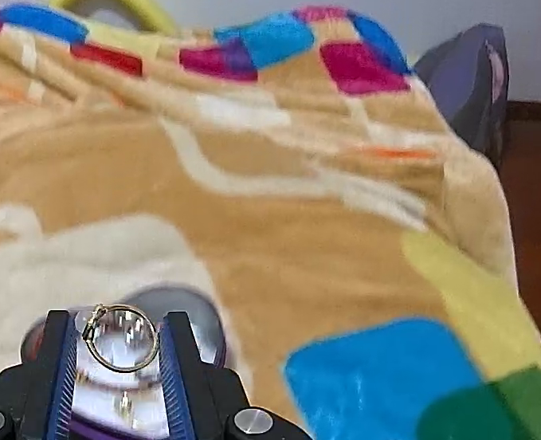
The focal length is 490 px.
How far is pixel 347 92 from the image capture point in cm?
63.5

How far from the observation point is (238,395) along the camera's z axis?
0.090 meters

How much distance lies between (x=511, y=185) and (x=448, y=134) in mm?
941

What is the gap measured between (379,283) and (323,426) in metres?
0.098

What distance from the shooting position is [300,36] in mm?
681

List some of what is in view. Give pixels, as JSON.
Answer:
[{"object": "gold hoop earring", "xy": [120, 336]}]

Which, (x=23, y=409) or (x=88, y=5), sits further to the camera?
(x=88, y=5)

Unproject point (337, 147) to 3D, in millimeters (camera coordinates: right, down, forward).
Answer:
(73, -74, 519)

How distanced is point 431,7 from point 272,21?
88.6 centimetres

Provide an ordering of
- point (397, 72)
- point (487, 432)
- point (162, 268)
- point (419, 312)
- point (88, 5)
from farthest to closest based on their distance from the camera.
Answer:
point (88, 5) > point (397, 72) > point (162, 268) > point (419, 312) > point (487, 432)

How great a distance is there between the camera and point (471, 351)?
0.850 feet

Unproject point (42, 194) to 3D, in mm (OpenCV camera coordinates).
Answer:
(-164, -19, 329)

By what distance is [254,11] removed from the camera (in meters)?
1.351

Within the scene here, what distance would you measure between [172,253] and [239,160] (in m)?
0.100

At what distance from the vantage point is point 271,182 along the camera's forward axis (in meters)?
0.364

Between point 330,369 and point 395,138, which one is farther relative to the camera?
point 395,138

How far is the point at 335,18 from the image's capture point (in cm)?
69.7

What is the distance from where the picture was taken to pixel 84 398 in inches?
7.66
